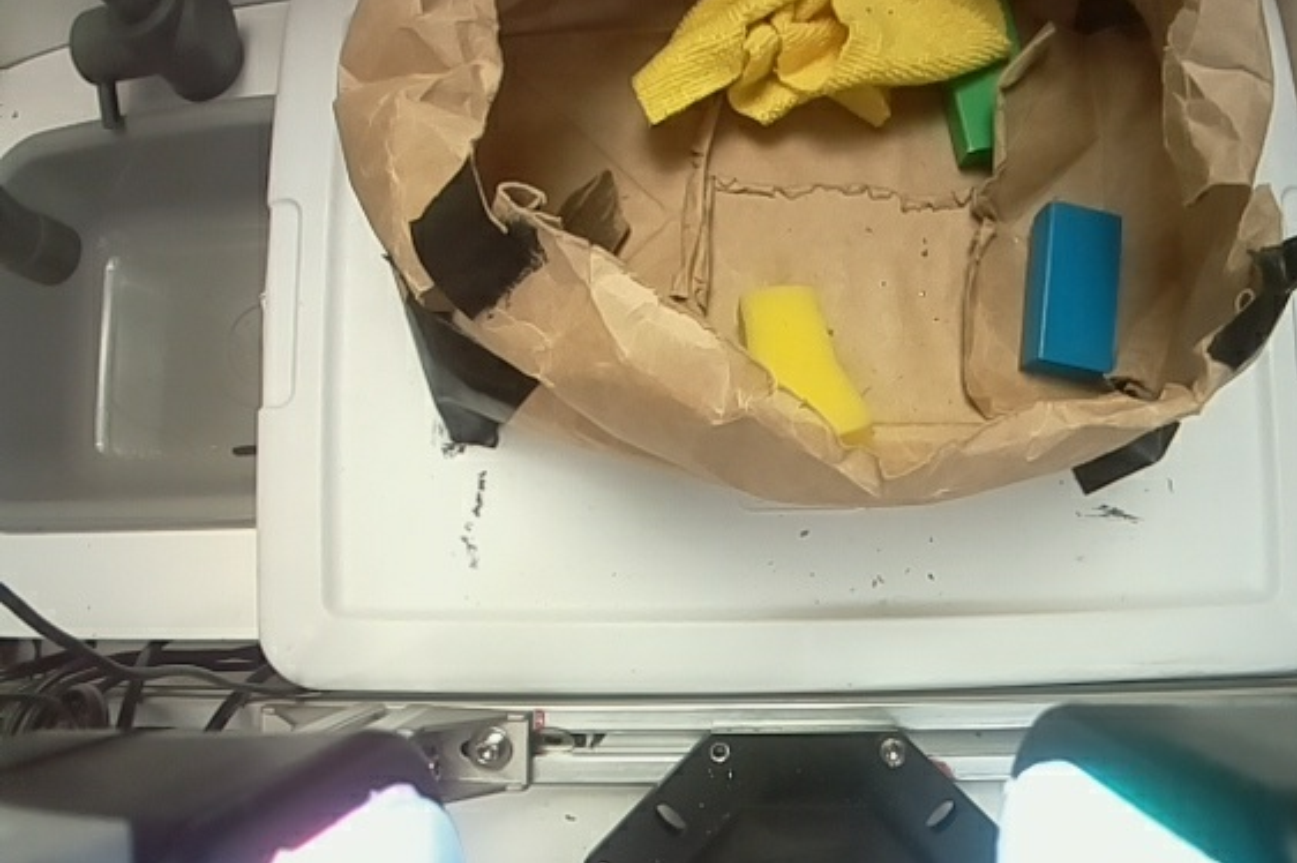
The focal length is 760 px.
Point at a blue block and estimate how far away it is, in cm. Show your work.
Pixel: (1074, 289)
Endpoints: (1028, 288), (1118, 293)
Span in pixels = √((1118 − 1028)² + (293 − 288)²) = 90 px
Actual span ≈ 3.3 cm
Distance from the camera = focal length × actual span ÷ span in pixels = 760 × 3.3 ÷ 90 = 27.9 cm
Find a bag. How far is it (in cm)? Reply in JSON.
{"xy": [626, 338], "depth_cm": 16.8}
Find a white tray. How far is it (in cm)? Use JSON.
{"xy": [762, 571], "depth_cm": 28.5}
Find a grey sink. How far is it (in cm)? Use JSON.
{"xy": [128, 338], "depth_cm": 36.4}
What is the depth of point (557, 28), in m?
0.296
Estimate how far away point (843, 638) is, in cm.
28.2
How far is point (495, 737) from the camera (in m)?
0.279
